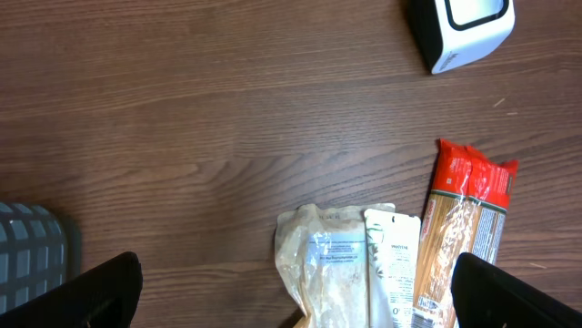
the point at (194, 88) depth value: 37.8cm.
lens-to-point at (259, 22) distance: 39.0cm.
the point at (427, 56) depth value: 36.7cm.
